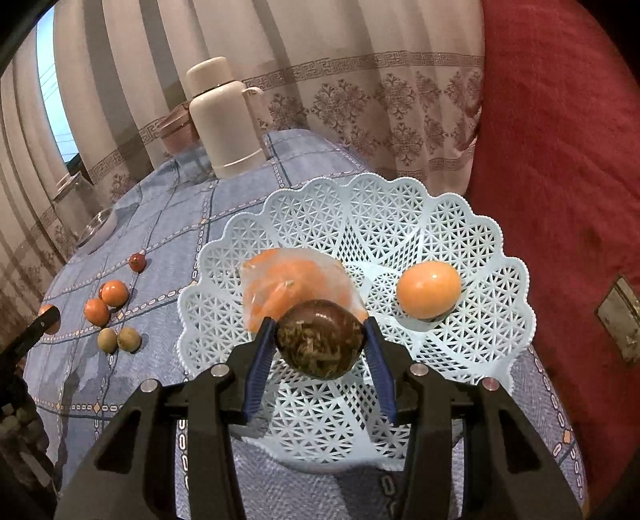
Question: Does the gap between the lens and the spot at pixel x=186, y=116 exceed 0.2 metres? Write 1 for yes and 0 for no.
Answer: 1

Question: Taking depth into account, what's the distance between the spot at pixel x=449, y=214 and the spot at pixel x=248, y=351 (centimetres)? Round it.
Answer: I get 17 centimetres.

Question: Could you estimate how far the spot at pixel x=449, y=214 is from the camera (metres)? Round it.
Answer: The camera is 0.17 metres from the spot at pixel x=449, y=214.

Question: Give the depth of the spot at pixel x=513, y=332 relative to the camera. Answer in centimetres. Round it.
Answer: I'd say 9 centimetres.

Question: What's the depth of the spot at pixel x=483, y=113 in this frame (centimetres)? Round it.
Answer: About 67 centimetres.

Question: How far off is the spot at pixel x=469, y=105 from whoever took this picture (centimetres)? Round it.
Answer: About 65 centimetres from the camera.

